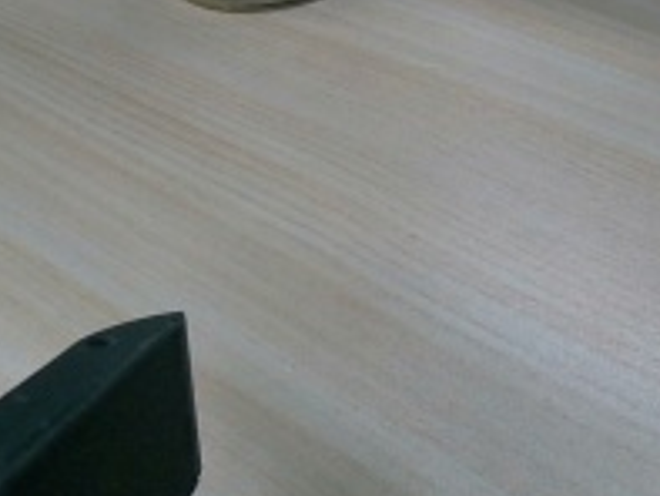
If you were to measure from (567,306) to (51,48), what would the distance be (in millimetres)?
146

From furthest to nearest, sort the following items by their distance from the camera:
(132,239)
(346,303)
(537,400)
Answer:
(132,239) > (346,303) > (537,400)

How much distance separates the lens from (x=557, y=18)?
169 millimetres

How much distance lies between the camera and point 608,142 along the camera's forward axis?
0.142m

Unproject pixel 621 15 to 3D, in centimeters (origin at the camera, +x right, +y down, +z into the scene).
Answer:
(6.8, -5.5, 16.5)

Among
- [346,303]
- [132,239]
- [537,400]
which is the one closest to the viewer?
[537,400]

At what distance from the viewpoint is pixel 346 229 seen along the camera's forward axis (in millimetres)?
142

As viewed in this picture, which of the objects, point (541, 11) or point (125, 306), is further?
point (541, 11)

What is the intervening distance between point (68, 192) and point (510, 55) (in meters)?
0.099

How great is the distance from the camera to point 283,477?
11.3 cm

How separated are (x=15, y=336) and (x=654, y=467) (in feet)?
0.371

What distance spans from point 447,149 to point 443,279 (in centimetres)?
3.3

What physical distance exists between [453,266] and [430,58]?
6.0cm

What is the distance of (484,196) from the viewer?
14.0 centimetres

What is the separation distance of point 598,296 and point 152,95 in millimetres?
112

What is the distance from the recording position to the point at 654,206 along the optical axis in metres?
0.129

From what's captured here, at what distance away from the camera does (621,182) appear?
0.134 m

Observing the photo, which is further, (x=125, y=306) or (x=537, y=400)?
(x=125, y=306)

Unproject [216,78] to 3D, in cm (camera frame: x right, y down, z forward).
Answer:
(-2.5, -3.9, 17.9)

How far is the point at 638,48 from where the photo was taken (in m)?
0.157

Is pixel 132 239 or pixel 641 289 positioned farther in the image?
pixel 132 239

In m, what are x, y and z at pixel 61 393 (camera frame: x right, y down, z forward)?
(-0.022, 0.012, 0.065)

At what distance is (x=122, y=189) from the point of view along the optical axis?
0.161 meters
